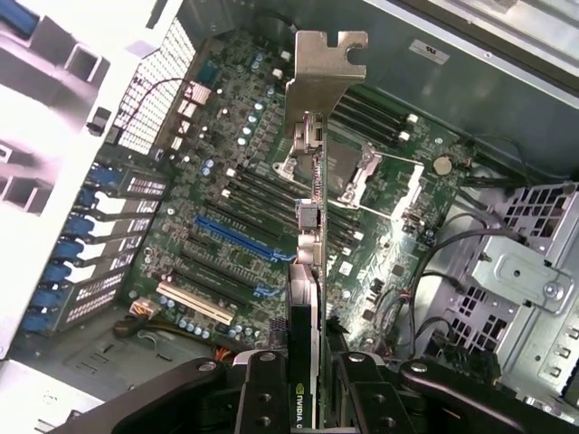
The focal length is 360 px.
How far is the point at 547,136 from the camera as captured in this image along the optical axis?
11.81 inches

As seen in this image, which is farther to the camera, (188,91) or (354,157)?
(354,157)

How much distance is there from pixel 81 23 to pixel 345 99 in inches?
12.13

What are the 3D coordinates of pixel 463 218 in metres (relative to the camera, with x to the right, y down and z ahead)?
(0.195, -0.003, 0.394)

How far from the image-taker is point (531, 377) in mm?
311

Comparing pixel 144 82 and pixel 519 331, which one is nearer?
pixel 144 82

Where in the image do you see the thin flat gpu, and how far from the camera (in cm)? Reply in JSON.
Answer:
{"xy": [306, 298], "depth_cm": 13.5}

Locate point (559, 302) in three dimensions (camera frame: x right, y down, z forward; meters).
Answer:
(0.237, 0.071, 0.308)

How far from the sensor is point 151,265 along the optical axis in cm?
38.5

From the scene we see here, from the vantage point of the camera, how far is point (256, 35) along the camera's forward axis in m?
0.375

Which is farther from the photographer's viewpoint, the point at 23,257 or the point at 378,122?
the point at 378,122

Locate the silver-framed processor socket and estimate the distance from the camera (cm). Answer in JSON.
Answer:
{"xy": [363, 177], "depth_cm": 37.3}

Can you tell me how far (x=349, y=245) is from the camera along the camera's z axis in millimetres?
374

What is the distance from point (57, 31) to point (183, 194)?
217 millimetres

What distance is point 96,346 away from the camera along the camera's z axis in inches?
11.67

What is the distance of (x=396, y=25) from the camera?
0.851 feet

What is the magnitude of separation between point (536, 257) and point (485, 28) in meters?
0.196

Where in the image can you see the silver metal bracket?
[324,72]

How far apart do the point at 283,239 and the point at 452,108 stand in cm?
21.1

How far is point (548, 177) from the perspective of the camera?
377 millimetres

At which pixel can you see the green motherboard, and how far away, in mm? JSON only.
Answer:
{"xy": [226, 172], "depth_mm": 379}
